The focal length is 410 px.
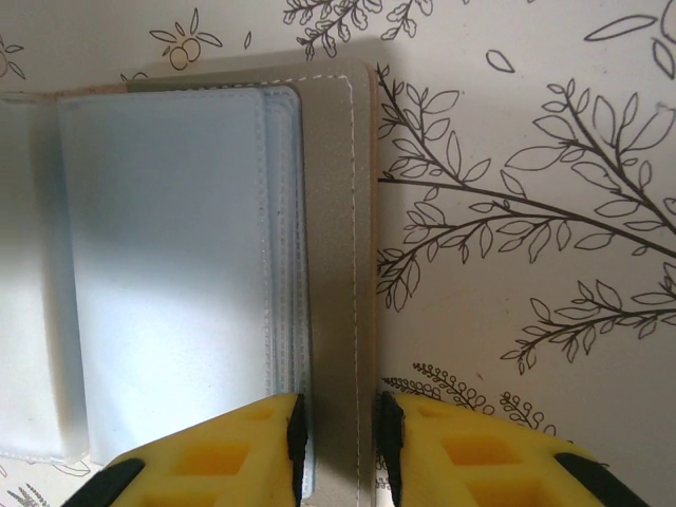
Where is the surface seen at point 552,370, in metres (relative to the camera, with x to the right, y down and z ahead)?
(0.040, 0.022, 0.078)

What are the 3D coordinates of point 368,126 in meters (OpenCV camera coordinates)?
(0.005, -0.024, 0.077)

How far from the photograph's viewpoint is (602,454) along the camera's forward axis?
3.06 inches

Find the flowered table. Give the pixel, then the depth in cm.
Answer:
[549, 349], 7.8 cm

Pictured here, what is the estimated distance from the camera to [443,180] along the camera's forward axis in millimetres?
78

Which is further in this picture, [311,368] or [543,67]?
[311,368]

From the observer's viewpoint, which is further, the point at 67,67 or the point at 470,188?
the point at 67,67

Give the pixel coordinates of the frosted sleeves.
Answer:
(169, 254)

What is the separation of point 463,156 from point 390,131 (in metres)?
0.015

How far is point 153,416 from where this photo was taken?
0.103 metres

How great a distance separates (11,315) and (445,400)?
0.364 ft

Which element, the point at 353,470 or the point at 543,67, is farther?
the point at 353,470

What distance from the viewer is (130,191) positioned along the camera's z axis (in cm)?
9.1

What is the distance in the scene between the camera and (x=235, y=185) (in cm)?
8.4

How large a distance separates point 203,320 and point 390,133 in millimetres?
57

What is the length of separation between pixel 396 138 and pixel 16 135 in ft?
0.288

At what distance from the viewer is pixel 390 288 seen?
3.40 inches

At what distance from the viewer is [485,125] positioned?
74 millimetres

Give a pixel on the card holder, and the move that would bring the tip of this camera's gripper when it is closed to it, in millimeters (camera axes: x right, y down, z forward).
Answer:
[330, 211], offset (-3, -44, -12)

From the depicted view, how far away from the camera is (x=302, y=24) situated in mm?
82
